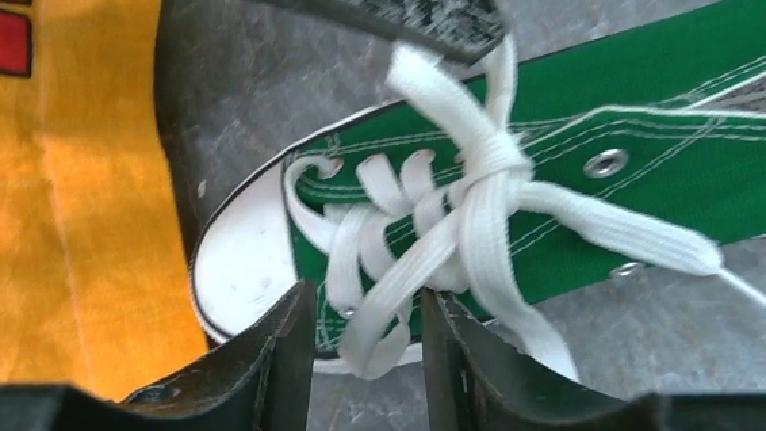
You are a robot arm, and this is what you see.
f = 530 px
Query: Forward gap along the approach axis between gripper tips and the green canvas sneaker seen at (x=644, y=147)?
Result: 0.9 cm.
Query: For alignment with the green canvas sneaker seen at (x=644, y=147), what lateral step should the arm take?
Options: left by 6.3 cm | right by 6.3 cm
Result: right by 6.3 cm
